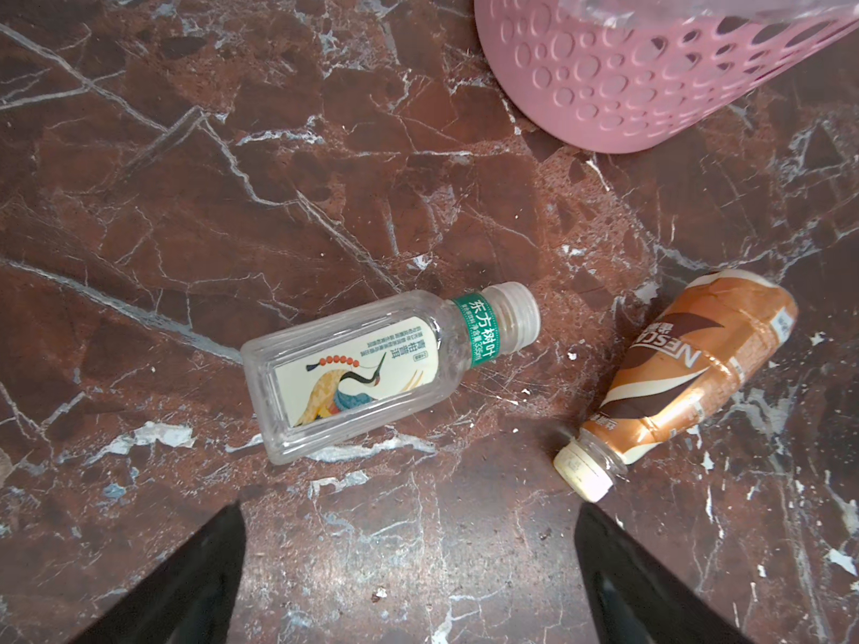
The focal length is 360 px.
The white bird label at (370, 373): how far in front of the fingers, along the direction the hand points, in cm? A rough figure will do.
~8cm
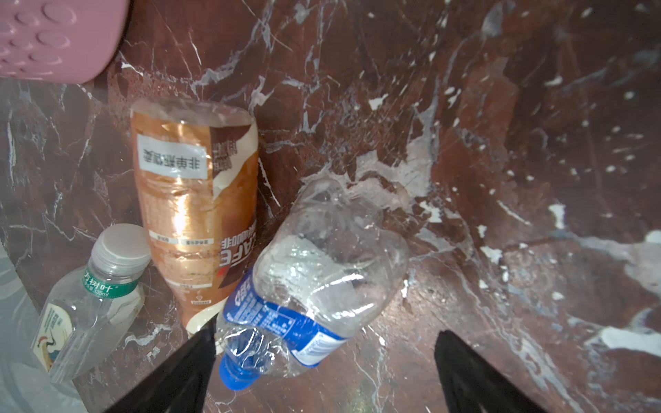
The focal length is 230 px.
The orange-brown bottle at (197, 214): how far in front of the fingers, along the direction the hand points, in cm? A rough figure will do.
~3cm
